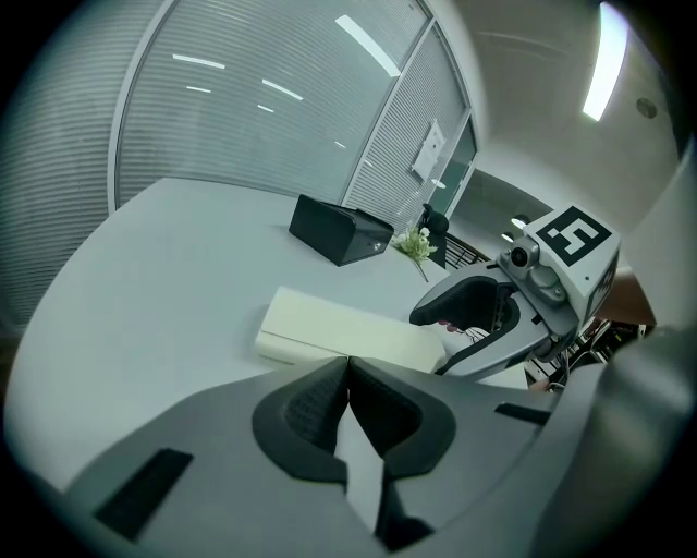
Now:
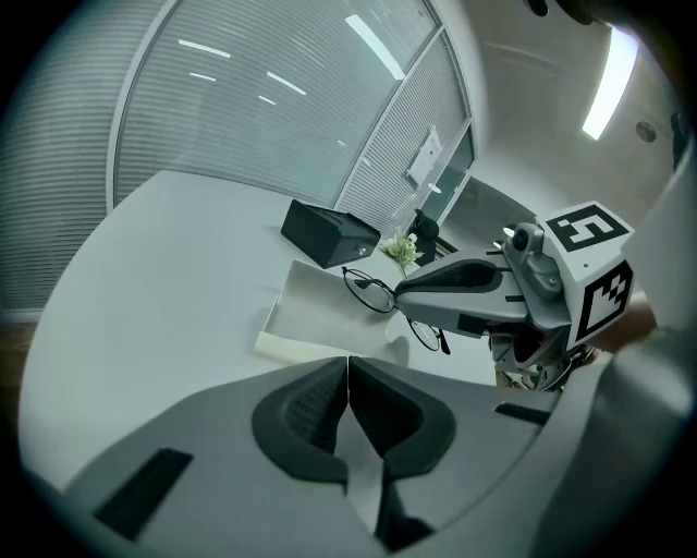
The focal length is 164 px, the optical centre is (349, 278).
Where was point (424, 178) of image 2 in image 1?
[428, 172]
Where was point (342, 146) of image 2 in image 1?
[343, 148]
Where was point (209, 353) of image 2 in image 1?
[210, 370]
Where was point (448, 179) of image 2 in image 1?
[452, 173]
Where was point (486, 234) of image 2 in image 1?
[495, 227]
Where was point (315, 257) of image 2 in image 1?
[327, 254]
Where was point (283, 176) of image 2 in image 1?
[287, 177]
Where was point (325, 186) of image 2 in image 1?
[330, 186]
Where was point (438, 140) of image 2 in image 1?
[440, 132]
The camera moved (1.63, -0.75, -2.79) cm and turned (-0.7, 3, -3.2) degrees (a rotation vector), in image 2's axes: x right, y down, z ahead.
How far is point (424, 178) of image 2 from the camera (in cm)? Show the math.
Match in image 1: (428, 172)
Lens distortion: too large to triangulate
Estimated depth ≈ 138.2 cm
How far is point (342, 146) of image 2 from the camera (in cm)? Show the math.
Match in image 1: (343, 148)
Lens distortion: too large to triangulate
Estimated depth ≈ 76.1 cm
